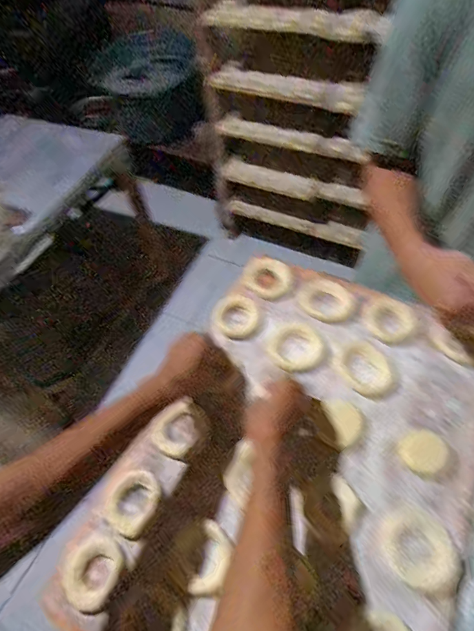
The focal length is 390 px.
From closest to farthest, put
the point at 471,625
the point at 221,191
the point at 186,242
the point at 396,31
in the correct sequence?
the point at 471,625 < the point at 396,31 < the point at 221,191 < the point at 186,242

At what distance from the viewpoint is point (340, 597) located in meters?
0.43

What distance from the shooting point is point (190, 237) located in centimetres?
173.8

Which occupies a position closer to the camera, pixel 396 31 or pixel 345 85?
pixel 396 31

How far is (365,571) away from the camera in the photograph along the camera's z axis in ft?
1.44

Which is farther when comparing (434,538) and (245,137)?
(245,137)

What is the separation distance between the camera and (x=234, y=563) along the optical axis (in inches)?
13.65

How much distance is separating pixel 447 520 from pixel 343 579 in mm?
137

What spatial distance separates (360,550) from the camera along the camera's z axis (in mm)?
452

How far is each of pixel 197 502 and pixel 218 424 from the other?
3.95 inches

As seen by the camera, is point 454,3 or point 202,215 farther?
point 202,215

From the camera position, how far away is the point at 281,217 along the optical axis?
5.415 feet

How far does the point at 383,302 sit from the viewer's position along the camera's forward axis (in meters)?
0.64

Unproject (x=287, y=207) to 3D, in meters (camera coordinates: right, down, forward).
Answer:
(0.206, -0.445, 1.612)

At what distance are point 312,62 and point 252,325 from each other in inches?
40.76

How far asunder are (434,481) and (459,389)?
0.471 feet

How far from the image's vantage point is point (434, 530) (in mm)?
450

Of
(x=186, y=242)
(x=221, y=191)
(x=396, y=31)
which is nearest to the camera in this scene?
(x=396, y=31)

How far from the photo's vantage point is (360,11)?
1.07m

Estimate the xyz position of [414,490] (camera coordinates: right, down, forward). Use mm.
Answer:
(216, 214, 478)

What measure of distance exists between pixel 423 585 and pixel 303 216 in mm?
1404

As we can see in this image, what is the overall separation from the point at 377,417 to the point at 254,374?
0.589 feet

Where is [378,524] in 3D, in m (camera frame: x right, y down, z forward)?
(0.167, 0.249, 0.465)
